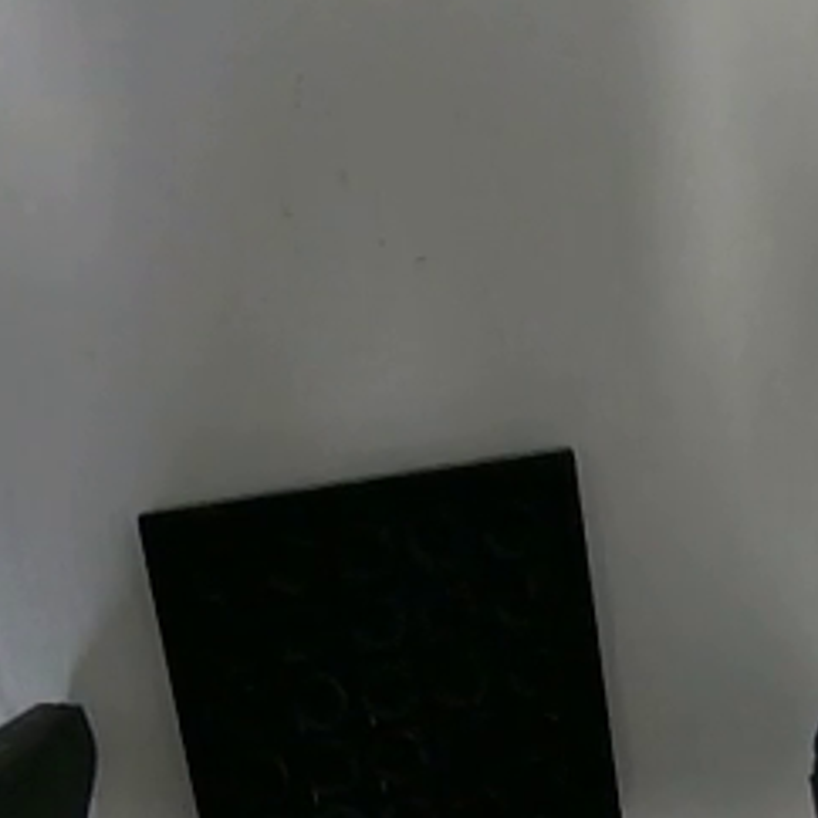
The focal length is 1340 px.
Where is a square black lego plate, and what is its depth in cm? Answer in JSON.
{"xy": [376, 643], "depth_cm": 15.1}
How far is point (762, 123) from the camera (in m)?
0.141
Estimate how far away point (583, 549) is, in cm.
14.9
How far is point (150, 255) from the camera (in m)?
0.142
